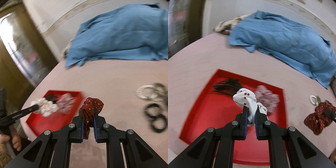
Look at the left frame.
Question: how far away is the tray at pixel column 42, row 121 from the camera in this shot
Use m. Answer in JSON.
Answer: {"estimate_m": 0.297}

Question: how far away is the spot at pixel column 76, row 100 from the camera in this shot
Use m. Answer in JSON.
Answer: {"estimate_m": 0.276}

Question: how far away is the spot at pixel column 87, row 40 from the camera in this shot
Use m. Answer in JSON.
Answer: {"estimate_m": 0.557}

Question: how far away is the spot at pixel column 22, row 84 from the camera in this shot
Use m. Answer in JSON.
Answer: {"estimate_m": 0.841}

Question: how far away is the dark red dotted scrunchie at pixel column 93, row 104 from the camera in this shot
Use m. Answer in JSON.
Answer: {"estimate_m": 0.116}

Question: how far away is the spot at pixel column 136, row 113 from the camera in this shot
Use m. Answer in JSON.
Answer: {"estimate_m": 0.175}

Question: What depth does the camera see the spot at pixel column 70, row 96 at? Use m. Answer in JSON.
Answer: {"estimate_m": 0.317}

